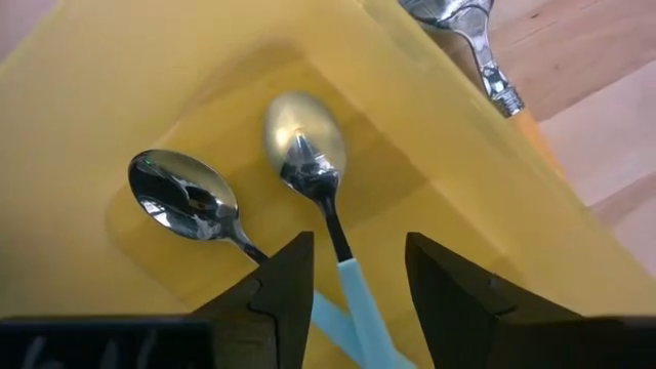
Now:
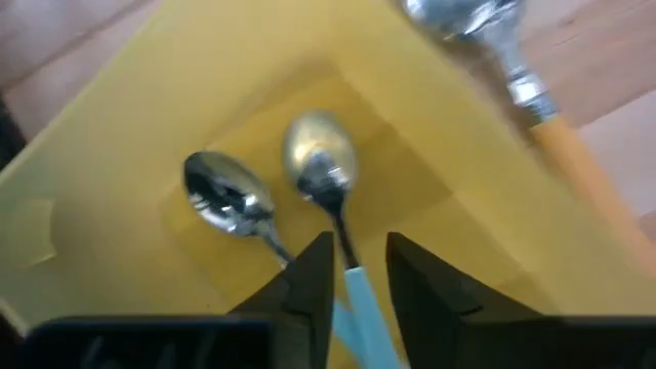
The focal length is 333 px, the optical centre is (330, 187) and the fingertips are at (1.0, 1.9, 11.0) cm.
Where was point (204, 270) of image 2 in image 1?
[159, 275]
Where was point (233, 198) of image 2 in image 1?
[191, 199]
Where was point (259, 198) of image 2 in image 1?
[222, 197]
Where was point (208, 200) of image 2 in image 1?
[163, 203]
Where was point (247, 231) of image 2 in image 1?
[210, 234]
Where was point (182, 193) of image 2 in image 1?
[130, 195]
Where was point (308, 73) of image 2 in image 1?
[270, 55]
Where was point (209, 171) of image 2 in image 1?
[162, 172]
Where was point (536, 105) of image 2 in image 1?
[504, 99]
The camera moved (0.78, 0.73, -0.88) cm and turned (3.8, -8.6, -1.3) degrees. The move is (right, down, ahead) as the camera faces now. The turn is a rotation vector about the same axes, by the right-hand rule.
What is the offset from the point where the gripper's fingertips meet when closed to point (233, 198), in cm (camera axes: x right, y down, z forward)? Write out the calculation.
In image 1: (191, 199)
Lens distortion: small
Corrected for the turn = (191, 199) rotated by (-3.8, 8.6, 1.3) degrees = (246, 218)
Parallax in y = 218 - 198 = 20 px
Pixels from centre = 218 - 187 = 31 px
Depth = (focal length * move down - pixels from centre * move ahead) / parallax = (333 * 0.73 - 31 * (-0.88)) / 20 = (243.09 - (-27.28)) / 20 = 270.37 / 20 = 13.5 cm
Right of the camera = (x - centre x) * depth / focal length = (233 - 330) * 13.5 / 333 = -3.9 cm
Down from the camera = (y - centre y) * depth / focal length = (198 - 187) * 13.5 / 333 = 0.4 cm
From the fingertips = (right, down, depth) - fingertips = (-3.9, 0.4, 13.5) - (1.0, 1.9, 11.0) = (-4.9, -1.5, 2.5) cm
Between the fingers? no
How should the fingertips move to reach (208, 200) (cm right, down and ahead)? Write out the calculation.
In image 1: (163, 203)
Lens distortion: small
Corrected for the turn = (163, 203) rotated by (-3.8, 8.6, 1.3) degrees = (220, 221)
Parallax in y = 221 - 200 = 21 px
Pixels from centre = 221 - 187 = 34 px
Depth = (focal length * move down - pixels from centre * move ahead) / parallax = (333 * 0.73 - 34 * (-0.88)) / 21 = (243.09 - (-29.92)) / 21 = 273.01 / 21 = 13.0 cm
Right of the camera = (x - centre x) * depth / focal length = (208 - 330) * 13.0 / 333 = -4.8 cm
Down from the camera = (y - centre y) * depth / focal length = (200 - 187) * 13.0 / 333 = 0.5 cm
From the fingertips = (right, down, depth) - fingertips = (-4.8, 0.5, 13.0) - (1.0, 1.9, 11.0) = (-5.8, -1.4, 2.0) cm
Between the fingers? no
